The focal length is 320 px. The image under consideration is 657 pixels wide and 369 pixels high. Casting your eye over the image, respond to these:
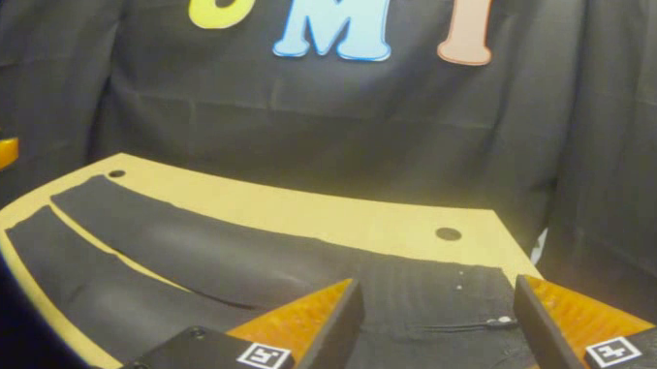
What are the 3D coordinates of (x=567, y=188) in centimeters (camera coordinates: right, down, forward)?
(59.2, 3.3, 61.5)

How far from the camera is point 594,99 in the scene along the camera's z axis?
0.51 metres

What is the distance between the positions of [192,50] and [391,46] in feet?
1.93

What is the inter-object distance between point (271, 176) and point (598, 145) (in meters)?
0.86

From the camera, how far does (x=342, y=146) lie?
81.3 centimetres

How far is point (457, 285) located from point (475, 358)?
6.03 inches

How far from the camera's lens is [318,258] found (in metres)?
0.47

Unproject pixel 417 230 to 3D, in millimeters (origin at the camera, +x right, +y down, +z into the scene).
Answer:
(168, 106, 587)

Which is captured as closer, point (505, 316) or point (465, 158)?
point (505, 316)

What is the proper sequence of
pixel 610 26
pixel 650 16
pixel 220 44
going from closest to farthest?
1. pixel 650 16
2. pixel 610 26
3. pixel 220 44

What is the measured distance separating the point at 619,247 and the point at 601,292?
130 mm

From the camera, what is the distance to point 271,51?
756 mm

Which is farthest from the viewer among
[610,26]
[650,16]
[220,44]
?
[220,44]

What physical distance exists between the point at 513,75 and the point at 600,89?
0.775ft

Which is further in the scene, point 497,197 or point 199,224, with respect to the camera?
point 497,197

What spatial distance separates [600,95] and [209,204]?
93.4 cm

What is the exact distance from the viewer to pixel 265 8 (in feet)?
2.34

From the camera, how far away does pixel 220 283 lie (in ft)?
1.29

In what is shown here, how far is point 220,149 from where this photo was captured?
34.92 inches

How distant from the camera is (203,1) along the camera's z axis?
72.5cm

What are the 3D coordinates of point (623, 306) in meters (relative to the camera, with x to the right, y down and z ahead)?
(0.564, 0.341, 0.386)

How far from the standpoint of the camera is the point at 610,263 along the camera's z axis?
45.0 centimetres

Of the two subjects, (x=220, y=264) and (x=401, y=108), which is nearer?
(x=220, y=264)
